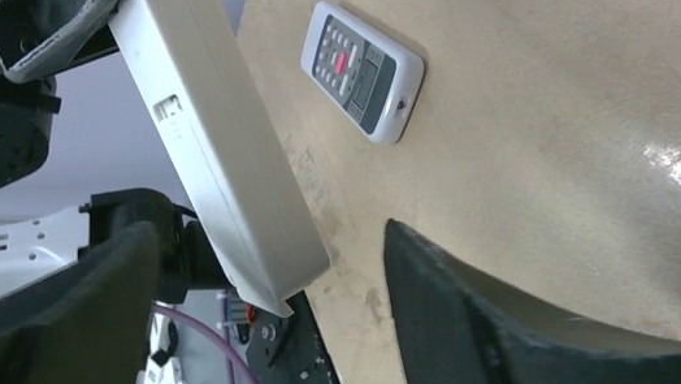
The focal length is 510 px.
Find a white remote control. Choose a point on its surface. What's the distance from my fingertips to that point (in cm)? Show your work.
Where the fingertips would meet: pixel (270, 231), depth ~ 14.9 cm
White remote control: pixel (367, 73), depth ~ 29.9 cm
Forward = object depth - fingertip depth = 29.9 - 14.9 = 15.0 cm
Right of the fingertips ~ 5.5 cm
Down from the fingertips ~ -7.4 cm
Total distance = sqrt(forward**2 + right**2 + down**2) = sqrt(15.0**2 + 5.5**2 + (-7.4)**2) = 17.6 cm
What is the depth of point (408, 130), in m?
0.286
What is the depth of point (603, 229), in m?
0.178
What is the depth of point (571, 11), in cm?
19.5
